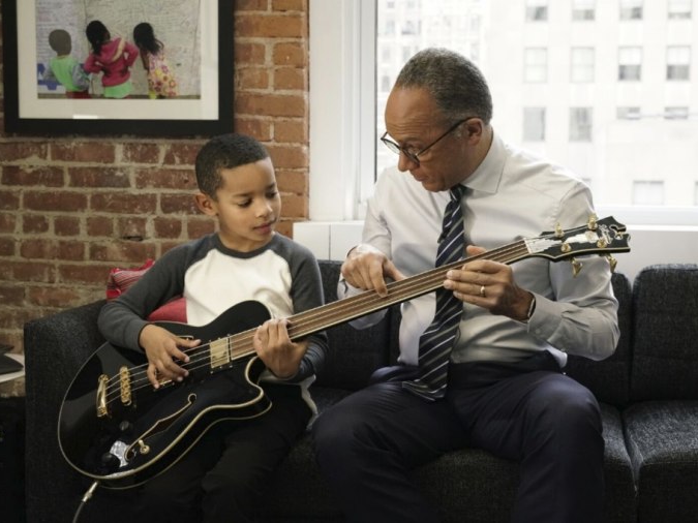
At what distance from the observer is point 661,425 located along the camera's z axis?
2.29 metres

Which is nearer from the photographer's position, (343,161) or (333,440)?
(333,440)

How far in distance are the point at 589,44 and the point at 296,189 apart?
3.49 ft

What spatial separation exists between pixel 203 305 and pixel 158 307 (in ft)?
0.55

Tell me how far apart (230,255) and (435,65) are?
69 centimetres

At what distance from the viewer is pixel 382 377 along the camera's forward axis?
2.34 metres

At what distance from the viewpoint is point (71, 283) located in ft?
10.6

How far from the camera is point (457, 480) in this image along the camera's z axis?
6.71 ft

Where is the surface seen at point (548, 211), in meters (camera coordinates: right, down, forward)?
(0.46, -0.12, 2.15)

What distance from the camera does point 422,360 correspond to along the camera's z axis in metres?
2.18

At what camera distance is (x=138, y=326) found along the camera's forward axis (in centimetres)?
222

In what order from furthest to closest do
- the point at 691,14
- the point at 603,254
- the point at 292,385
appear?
the point at 691,14 → the point at 292,385 → the point at 603,254

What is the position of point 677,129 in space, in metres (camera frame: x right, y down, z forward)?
(1.06, -0.43, 3.00)

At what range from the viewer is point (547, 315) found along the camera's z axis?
6.47 feet

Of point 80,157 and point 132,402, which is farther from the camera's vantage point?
point 80,157

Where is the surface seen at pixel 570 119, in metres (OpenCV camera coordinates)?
(0.73, -0.47, 3.05)

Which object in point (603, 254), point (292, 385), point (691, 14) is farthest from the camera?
point (691, 14)

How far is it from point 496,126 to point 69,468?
68.6 inches

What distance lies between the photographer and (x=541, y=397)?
194cm

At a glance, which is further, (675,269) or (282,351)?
(675,269)

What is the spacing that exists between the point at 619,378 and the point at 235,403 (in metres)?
1.15

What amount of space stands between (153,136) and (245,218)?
1017 millimetres

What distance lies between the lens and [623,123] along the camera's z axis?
3033 mm
